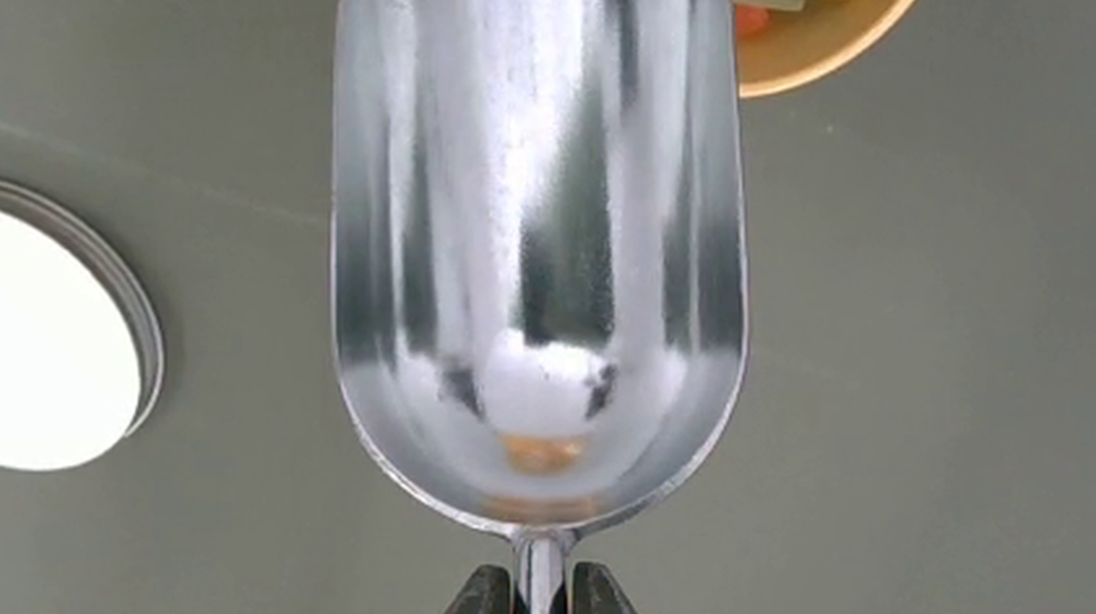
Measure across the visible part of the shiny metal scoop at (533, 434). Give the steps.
Physical size ≈ 4.3 cm
Edge pixels: (360, 434), (717, 434)
Size in pixels = 717 − 360 = 357 px
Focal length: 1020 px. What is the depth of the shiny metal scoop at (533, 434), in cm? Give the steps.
Distance from the camera = focal length × physical size ÷ size in pixels = 1020 × 4.3 ÷ 357 = 12.3 cm
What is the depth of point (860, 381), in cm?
26.8
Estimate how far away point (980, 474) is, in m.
0.28
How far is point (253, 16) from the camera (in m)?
0.23
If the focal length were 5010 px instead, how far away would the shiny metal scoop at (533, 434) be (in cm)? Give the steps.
Distance from the camera = focal length × physical size ÷ size in pixels = 5010 × 4.3 ÷ 357 = 60.3 cm
